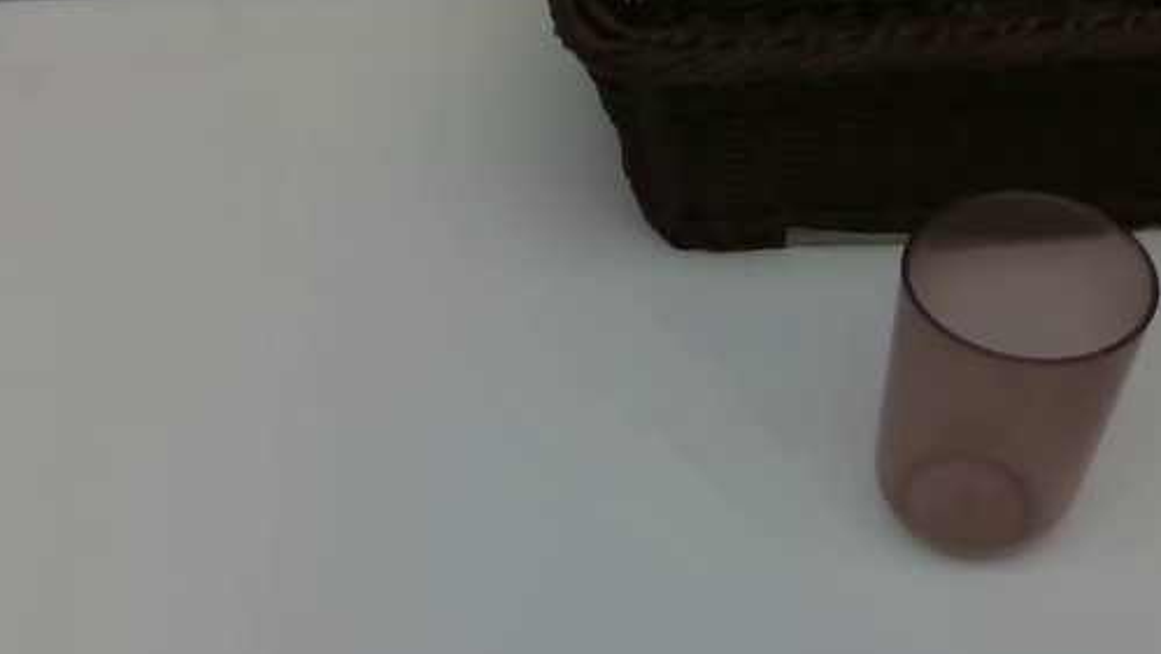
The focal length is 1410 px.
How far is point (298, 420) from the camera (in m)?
0.496
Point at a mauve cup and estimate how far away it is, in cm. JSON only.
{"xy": [1015, 373], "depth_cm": 37.5}
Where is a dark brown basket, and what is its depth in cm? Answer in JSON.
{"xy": [955, 143], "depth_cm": 49.3}
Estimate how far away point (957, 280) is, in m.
0.410
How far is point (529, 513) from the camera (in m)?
0.467
